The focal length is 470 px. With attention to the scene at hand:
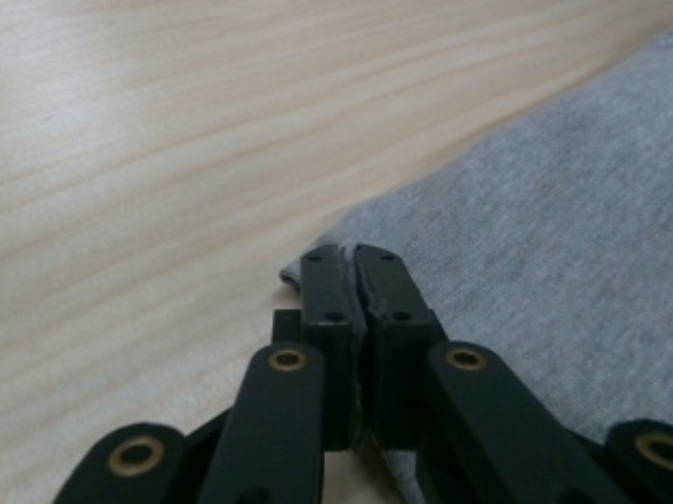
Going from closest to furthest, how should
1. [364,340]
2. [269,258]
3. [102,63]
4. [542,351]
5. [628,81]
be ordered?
[364,340]
[542,351]
[269,258]
[102,63]
[628,81]

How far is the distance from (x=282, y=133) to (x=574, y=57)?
5.32 inches

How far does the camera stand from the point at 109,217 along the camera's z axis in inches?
4.87

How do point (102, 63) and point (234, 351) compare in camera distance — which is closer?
point (234, 351)

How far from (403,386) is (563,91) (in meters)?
0.16

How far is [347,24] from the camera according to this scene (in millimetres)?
186

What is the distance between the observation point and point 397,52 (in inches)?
7.18

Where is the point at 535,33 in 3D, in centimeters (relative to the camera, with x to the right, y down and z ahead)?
(8.6, -9.4, 20.6)

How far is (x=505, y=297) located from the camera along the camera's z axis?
0.11 m

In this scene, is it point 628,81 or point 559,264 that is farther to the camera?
point 628,81

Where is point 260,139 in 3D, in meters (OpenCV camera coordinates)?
(-0.024, -0.036, 0.147)

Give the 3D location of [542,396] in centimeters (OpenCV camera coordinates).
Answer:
(4.2, 3.0, 9.8)

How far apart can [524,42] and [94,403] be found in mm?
207

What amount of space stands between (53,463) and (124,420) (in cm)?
1.5

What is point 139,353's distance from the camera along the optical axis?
0.11 meters

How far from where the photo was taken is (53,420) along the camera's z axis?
0.317 ft

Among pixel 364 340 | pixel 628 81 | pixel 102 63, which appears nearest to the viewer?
pixel 364 340

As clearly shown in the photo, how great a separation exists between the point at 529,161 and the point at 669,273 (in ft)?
0.16

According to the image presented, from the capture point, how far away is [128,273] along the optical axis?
117 mm

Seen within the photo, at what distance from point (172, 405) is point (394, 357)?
0.185 feet

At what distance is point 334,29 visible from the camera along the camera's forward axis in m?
0.18

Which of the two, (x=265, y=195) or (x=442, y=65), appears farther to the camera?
(x=442, y=65)

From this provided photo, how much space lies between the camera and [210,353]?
4.34 inches
